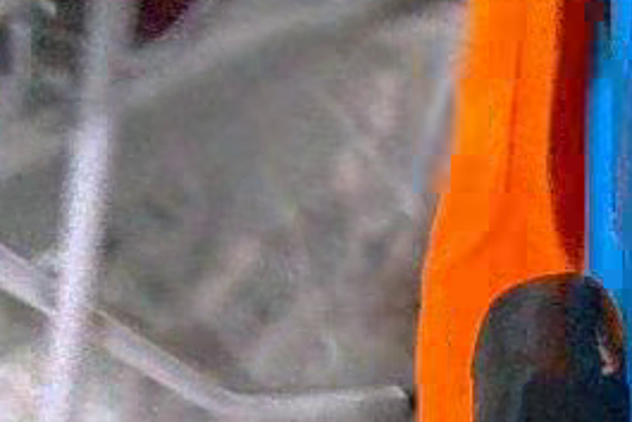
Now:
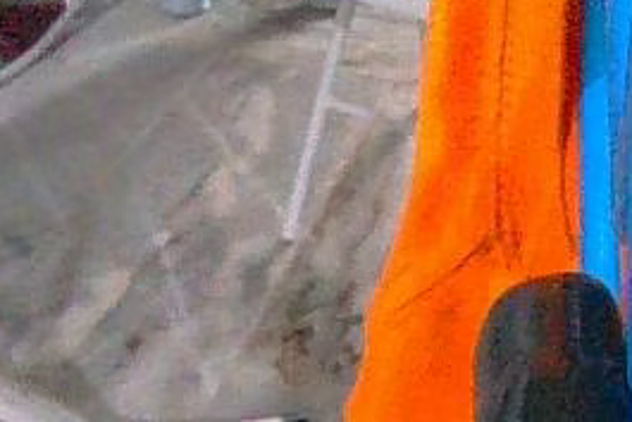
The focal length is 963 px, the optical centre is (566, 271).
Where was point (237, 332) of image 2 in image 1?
[360, 304]
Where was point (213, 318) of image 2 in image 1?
[338, 290]
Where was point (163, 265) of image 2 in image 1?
[292, 239]
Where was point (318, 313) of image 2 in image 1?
hidden
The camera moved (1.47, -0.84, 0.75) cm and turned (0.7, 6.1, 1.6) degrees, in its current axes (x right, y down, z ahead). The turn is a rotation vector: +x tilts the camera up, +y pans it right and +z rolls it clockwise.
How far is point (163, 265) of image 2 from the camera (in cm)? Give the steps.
In image 1: (292, 239)
Lens distortion: small
Corrected for the turn = (292, 239) rotated by (-0.7, -6.1, -1.6) degrees = (177, 259)
Parallax in x = 177 - 163 = 14 px
Pixels from centre = 177 - 566 = -389 px
Depth = (focal length * move right - pixels from centre * move ahead) / parallax = (963 * 1.47 - (-389) * 0.75) / 14 = (1415.61 - (-291.75)) / 14 = 1707.36 / 14 = 122.0 cm
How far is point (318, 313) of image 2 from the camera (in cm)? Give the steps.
In image 1: hidden, so can't triangulate
Depth: about 116.9 cm
